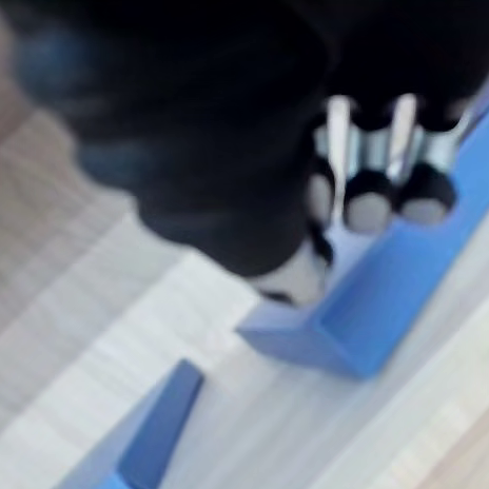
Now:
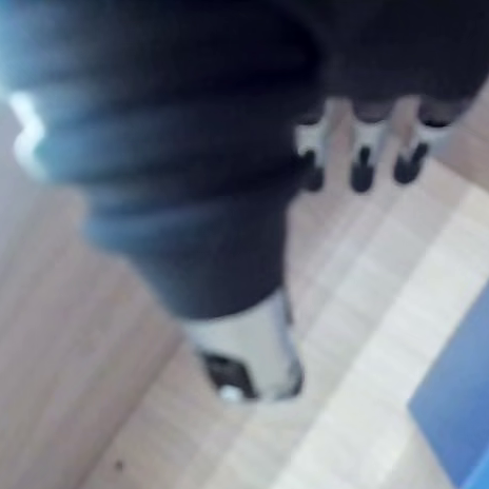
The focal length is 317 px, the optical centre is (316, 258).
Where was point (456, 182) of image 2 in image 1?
hidden
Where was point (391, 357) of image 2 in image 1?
hidden
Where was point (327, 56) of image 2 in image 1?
on the gripper
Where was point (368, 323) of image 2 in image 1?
hidden
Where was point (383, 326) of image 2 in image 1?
hidden
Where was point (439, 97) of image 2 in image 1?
on the gripper
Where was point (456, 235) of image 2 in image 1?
hidden
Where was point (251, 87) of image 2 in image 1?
on the gripper
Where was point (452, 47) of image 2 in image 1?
on the gripper
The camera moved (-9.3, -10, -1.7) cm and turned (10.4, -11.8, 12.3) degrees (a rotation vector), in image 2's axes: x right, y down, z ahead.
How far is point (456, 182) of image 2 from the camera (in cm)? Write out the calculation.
Match in image 1: hidden, so can't triangulate
Depth by eye: about 51.2 cm
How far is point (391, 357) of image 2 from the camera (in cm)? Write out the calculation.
Match in image 1: hidden, so can't triangulate
Depth by eye: about 50.0 cm
